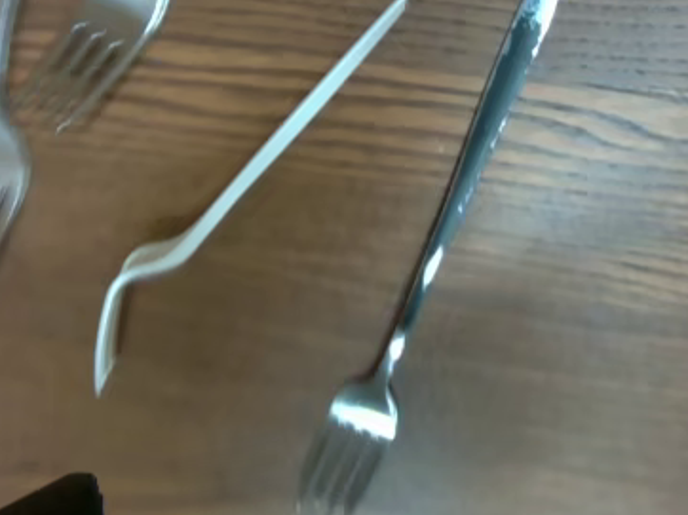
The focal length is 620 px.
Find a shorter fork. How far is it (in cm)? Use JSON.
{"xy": [86, 63], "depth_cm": 20.9}
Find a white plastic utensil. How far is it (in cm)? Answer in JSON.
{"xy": [158, 257], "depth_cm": 21.9}
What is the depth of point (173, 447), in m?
0.232
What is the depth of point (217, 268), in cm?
21.9
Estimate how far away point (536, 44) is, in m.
0.199
